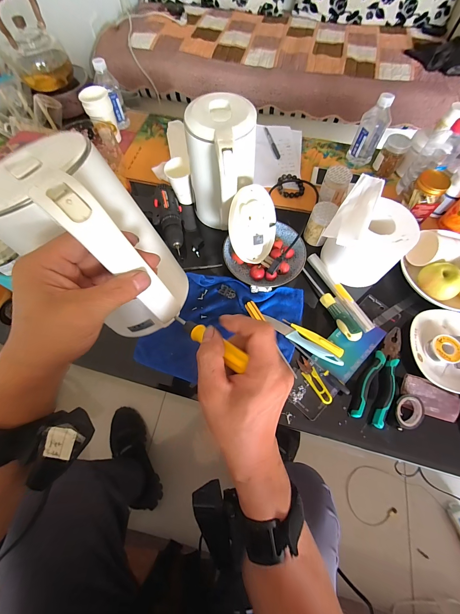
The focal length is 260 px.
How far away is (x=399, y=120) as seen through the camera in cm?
103.6

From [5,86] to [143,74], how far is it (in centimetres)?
56.0

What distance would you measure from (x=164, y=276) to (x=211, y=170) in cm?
25.9

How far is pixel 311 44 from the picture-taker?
3.482 ft

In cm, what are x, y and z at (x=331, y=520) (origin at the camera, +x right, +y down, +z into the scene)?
(13.0, 27.3, 32.7)

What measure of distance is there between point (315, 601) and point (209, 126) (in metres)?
0.597

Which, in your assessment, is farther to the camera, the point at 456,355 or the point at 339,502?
the point at 339,502

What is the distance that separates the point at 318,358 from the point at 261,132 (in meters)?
0.647

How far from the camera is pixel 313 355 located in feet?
1.624

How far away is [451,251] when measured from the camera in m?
0.512

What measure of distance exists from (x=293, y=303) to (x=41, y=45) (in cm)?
88.3

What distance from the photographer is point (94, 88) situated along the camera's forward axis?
63.7cm

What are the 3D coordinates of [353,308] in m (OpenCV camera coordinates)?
(0.249, 0.002, 0.516)

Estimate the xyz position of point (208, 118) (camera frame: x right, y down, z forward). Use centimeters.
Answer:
(-3.8, -32.5, 44.0)

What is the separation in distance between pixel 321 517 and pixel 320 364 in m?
0.233

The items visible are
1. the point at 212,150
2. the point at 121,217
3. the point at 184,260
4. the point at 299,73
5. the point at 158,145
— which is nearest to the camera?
the point at 121,217

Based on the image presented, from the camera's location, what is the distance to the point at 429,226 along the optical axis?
23.98 inches

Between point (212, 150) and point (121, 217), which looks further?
point (212, 150)

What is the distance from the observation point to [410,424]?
43.1cm

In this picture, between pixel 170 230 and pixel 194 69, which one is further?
pixel 194 69

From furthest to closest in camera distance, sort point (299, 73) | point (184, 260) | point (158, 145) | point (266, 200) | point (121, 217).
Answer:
point (299, 73) → point (158, 145) → point (184, 260) → point (266, 200) → point (121, 217)

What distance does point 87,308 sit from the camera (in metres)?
0.192

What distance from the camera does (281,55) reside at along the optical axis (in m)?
1.029
